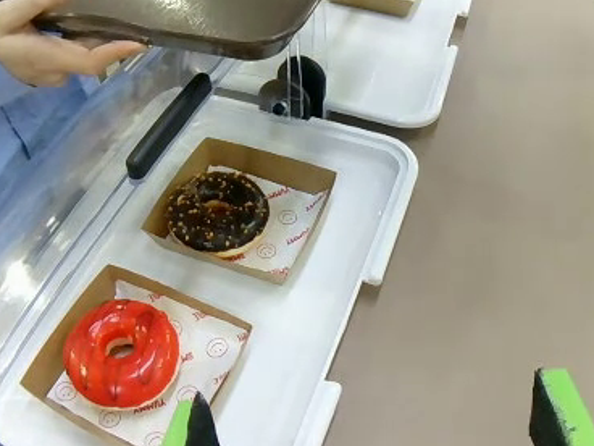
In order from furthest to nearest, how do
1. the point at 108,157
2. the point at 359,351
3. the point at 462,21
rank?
the point at 462,21 → the point at 359,351 → the point at 108,157

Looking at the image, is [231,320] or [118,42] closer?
[118,42]

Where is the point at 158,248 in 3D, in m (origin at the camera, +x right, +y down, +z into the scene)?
(-0.127, 0.023, 0.530)

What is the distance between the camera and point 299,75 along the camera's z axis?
582 mm

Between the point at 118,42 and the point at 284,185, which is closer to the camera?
the point at 118,42

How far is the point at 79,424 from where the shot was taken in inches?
15.44

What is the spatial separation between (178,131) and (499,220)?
349mm

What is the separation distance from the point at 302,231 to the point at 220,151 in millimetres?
121

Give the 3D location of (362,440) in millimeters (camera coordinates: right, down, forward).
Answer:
(49, 164, 420)

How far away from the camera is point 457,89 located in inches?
27.48

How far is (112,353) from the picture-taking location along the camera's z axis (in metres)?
0.43

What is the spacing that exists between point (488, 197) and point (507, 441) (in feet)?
0.85

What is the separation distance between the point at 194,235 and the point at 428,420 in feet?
0.83

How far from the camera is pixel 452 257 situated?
532 millimetres

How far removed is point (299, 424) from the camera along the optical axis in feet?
1.38

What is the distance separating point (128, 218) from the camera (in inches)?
21.75

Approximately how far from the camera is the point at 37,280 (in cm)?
29.2

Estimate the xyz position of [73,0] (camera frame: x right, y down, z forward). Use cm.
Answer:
(-19.0, -18.7, 44.7)

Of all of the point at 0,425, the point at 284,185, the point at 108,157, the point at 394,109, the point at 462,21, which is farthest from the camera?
the point at 462,21

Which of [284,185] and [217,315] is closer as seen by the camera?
[217,315]

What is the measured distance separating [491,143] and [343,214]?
8.24 inches

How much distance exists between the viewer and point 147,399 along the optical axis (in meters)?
0.41

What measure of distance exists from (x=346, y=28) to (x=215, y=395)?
0.54m
